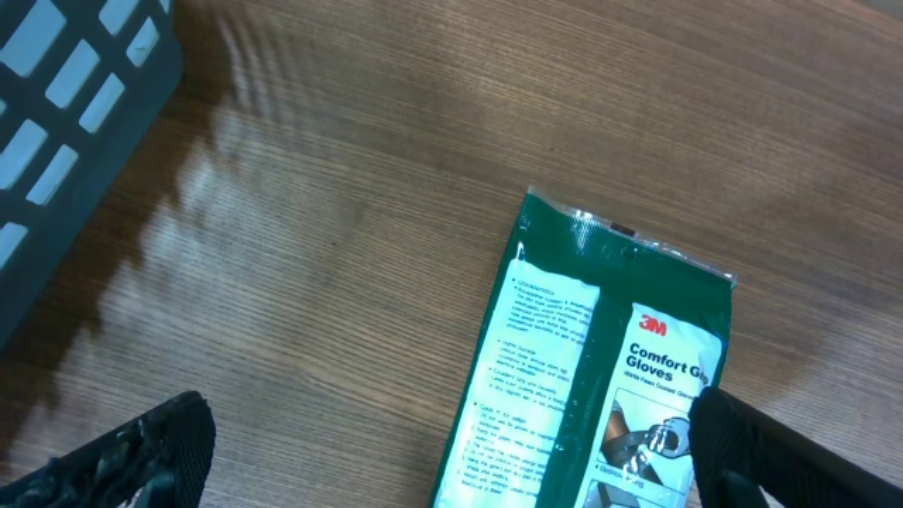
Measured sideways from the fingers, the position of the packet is 8 centimetres to the right.
